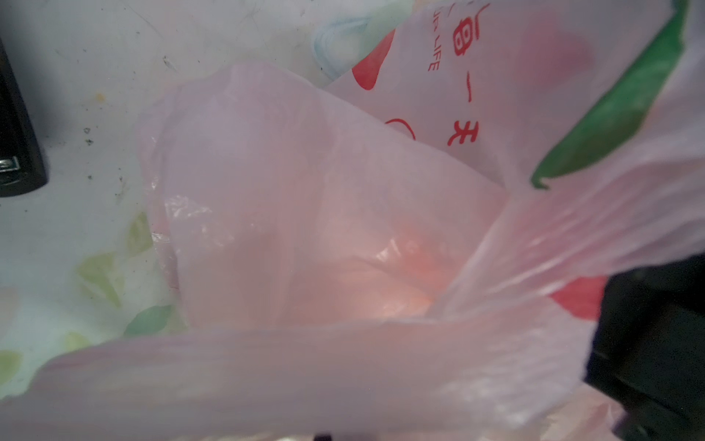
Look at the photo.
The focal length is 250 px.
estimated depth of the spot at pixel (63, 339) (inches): 5.4
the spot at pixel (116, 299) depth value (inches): 5.8
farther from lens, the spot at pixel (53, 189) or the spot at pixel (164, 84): spot at pixel (164, 84)
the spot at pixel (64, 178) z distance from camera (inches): 5.6
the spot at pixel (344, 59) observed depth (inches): 8.5
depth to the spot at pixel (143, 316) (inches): 6.0
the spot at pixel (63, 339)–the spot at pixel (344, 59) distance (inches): 10.5
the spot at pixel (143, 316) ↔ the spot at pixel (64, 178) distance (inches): 3.4
